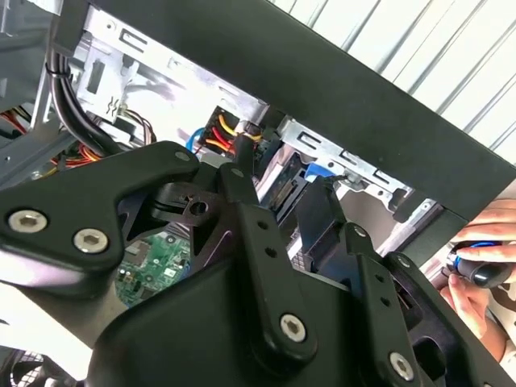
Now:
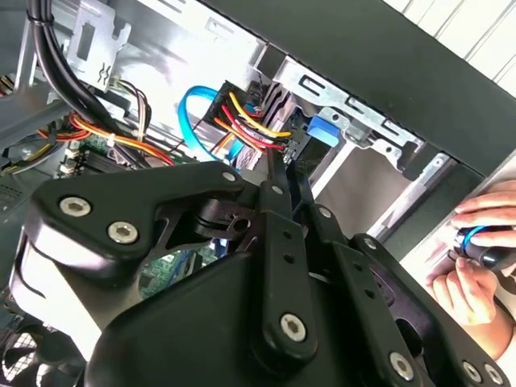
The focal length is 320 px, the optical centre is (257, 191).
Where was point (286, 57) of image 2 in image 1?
[285, 116]
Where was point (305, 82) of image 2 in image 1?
[303, 138]
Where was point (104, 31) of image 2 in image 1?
[113, 68]
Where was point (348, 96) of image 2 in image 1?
[343, 149]
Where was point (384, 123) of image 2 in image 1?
[376, 173]
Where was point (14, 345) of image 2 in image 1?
[22, 358]
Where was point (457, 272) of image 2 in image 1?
[450, 288]
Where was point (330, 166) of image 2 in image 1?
hidden
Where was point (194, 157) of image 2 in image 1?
hidden
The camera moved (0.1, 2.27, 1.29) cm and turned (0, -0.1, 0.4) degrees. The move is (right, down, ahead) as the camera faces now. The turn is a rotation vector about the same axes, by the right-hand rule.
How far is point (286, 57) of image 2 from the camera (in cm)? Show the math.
In image 1: (285, 116)
Lens distortion: small
With the camera's turn undone = (285, 116) rotated by (0, 0.1, -0.4) degrees = (285, 116)
Parallax in y = 116 - 57 = 59 px
Pixels from centre = 116 - 191 = -75 px
Depth = (focal length * move down - pixels from centre * move ahead) / parallax = (320 * 2.27 - (-75) * 1.29) / 59 = (726.4 - (-96.75)) / 59 = 823.15 / 59 = 14.0 cm
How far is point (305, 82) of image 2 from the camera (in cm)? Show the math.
In image 1: (303, 138)
Lens distortion: small
With the camera's turn undone = (303, 138) rotated by (0, 0.1, -0.4) degrees = (303, 138)
Parallax in y = 138 - 82 = 56 px
Pixels from centre = 138 - 191 = -53 px
Depth = (focal length * move down - pixels from centre * move ahead) / parallax = (320 * 2.27 - (-53) * 1.29) / 56 = (726.4 - (-68.37)) / 56 = 794.77 / 56 = 14.2 cm
